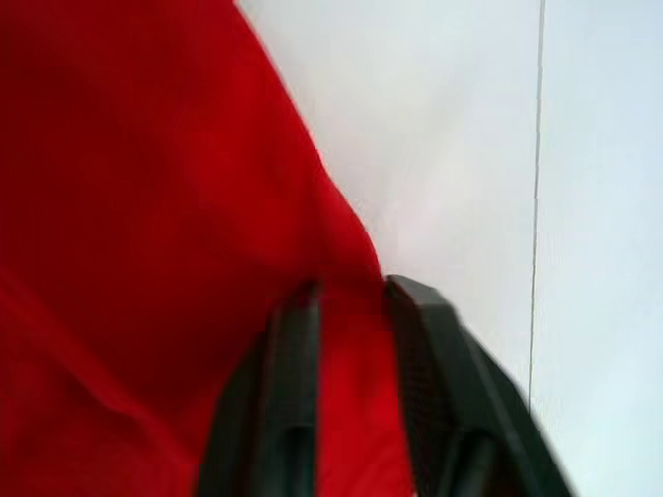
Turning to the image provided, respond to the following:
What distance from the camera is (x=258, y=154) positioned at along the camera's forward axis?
0.085 meters

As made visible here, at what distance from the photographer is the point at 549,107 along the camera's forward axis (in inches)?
5.88

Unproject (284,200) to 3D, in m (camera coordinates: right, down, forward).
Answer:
(-0.010, -0.010, 0.090)

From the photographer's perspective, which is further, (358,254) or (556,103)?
(556,103)

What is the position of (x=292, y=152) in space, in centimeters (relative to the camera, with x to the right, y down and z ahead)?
(-0.8, -2.1, 8.9)

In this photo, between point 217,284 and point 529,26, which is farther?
point 529,26

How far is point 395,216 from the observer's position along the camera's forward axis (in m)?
0.112

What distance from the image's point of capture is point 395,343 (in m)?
0.091

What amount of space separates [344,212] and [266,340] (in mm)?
38

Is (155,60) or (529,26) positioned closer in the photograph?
(155,60)

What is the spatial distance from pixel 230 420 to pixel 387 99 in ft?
0.288

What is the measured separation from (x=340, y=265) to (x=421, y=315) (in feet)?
0.096

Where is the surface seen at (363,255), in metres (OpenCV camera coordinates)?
(0.008, 0.002, 0.101)

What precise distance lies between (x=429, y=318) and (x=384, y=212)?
0.043 metres

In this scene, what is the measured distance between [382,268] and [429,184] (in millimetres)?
33

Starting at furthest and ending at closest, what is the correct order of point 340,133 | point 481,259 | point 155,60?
point 481,259 > point 340,133 > point 155,60

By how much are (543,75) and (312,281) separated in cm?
11.9

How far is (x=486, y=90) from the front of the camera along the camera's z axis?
5.22 inches

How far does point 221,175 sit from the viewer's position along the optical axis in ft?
0.269

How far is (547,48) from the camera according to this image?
0.477ft

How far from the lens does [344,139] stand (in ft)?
0.330

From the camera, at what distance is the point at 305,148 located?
0.300ft

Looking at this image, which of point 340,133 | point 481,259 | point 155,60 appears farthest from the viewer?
point 481,259
